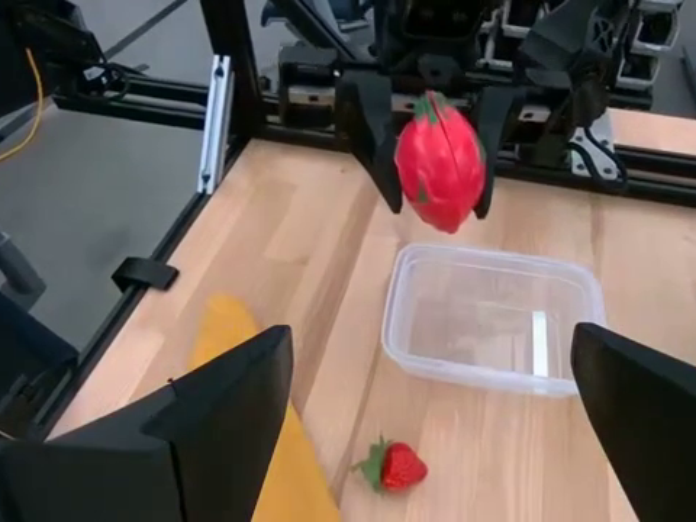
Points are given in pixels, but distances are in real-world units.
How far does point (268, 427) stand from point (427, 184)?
0.169m

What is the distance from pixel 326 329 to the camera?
42.0 cm

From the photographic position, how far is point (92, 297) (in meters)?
1.480

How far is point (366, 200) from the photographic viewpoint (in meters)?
0.525

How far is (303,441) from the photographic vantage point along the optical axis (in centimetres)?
34.9

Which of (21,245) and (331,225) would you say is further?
(21,245)

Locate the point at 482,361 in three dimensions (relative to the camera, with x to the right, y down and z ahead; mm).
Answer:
(115, 86, 391)

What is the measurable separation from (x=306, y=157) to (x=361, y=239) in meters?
0.155

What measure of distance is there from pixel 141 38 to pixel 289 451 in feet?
9.617

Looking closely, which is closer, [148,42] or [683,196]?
[683,196]

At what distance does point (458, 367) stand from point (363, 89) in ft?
0.669

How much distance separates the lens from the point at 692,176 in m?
0.510

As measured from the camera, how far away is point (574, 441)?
0.344 meters

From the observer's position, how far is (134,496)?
5.3 cm

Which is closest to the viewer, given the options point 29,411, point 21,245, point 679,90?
point 29,411

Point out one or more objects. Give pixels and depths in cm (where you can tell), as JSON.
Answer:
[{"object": "clear tupperware", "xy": [492, 315]}, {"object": "red dragon fruit", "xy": [438, 164], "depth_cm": 23.0}]

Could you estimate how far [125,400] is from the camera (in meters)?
0.389

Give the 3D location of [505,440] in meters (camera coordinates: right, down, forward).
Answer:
(0.121, 0.137, 0.348)
